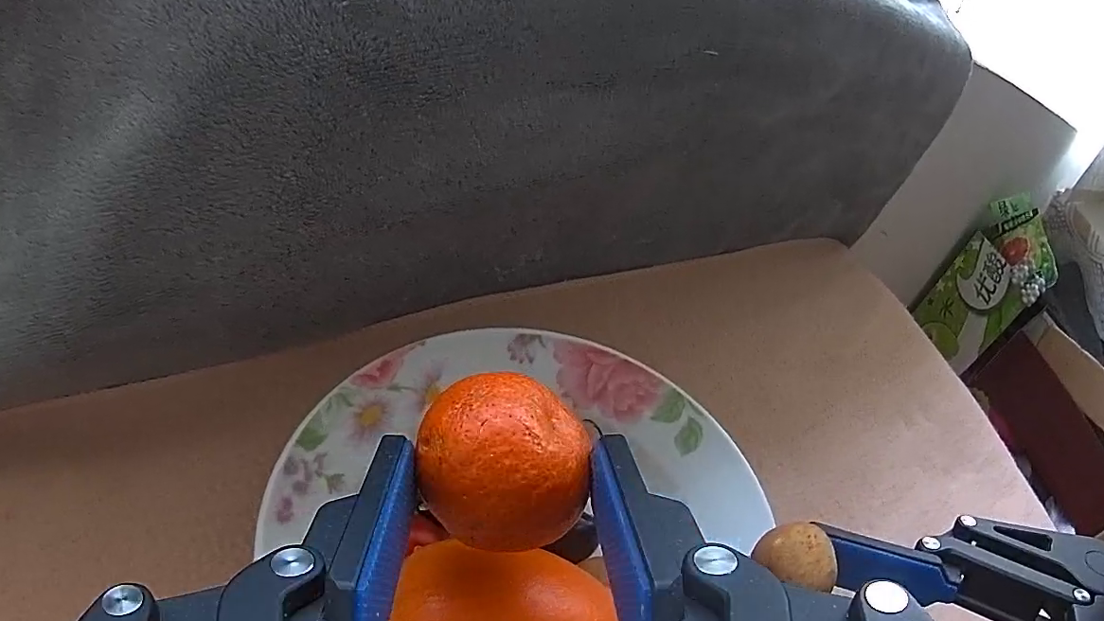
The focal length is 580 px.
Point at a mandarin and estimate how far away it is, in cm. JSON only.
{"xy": [502, 459], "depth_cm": 10.9}
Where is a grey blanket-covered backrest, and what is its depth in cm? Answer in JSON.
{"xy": [327, 80], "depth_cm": 13.8}
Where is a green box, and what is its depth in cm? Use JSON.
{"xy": [985, 279], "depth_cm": 54.6}
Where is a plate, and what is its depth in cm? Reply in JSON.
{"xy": [715, 459], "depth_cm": 21.2}
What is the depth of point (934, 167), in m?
0.40
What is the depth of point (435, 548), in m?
0.14
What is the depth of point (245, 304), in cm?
17.5
